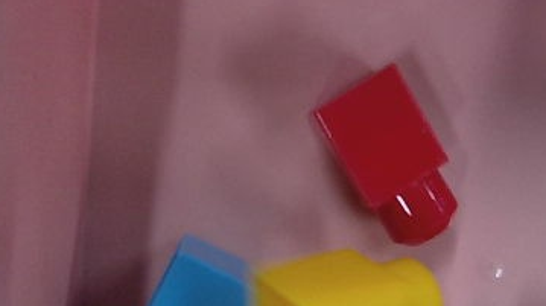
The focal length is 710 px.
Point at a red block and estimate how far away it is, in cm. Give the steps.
Location: (380, 137)
Edge pixels: (353, 87), (436, 235)
Size in the image = √((436 - 353)² + (235 - 87)²) = 170 px
Actual size ≈ 5.9 cm
Distance = focal length × actual size / size in the image = 710 × 5.9 / 170 = 24.6 cm
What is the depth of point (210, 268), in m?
0.231
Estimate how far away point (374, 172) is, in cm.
23.4
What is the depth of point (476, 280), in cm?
27.3
